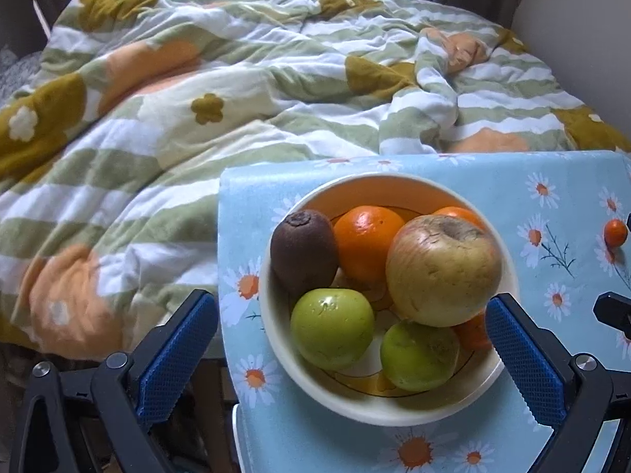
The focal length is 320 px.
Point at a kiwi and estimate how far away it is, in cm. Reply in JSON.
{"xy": [304, 251], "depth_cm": 20.0}
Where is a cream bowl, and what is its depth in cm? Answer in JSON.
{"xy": [381, 408], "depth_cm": 17.8}
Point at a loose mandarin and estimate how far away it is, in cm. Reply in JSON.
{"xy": [615, 231], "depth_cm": 29.9}
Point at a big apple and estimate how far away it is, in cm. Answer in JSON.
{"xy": [443, 269], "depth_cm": 15.7}
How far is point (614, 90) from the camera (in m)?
0.771
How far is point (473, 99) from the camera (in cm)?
76.1
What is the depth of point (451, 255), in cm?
15.9
